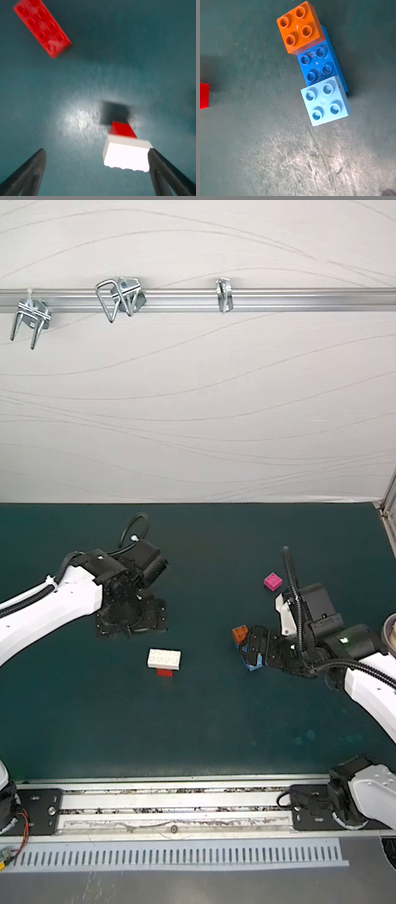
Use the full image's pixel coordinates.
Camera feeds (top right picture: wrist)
Query: How far into the scene is the orange brick at <299, 27>, counting from the camera (inches)? Roughly is fine.
Result: About 7 in
